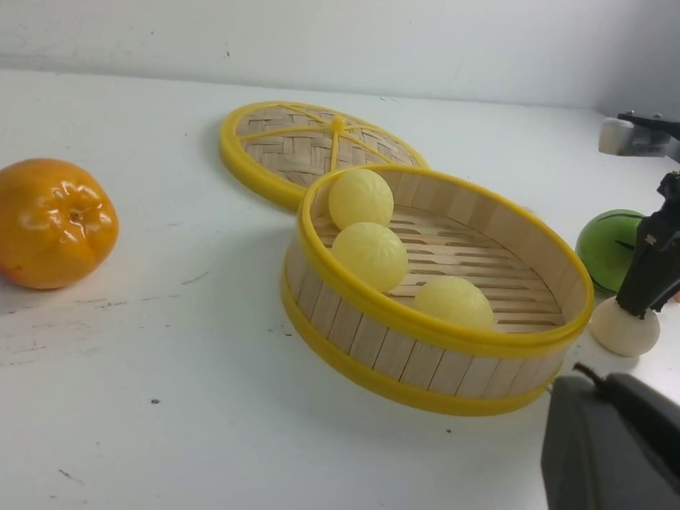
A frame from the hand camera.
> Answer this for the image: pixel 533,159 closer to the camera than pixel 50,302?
No.
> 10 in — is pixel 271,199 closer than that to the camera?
No.
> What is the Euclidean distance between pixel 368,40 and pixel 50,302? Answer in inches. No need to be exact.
23 in.
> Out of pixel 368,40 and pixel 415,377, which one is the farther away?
Pixel 368,40.
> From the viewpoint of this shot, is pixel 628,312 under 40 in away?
Yes.
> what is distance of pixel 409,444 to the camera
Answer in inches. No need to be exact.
15 in.
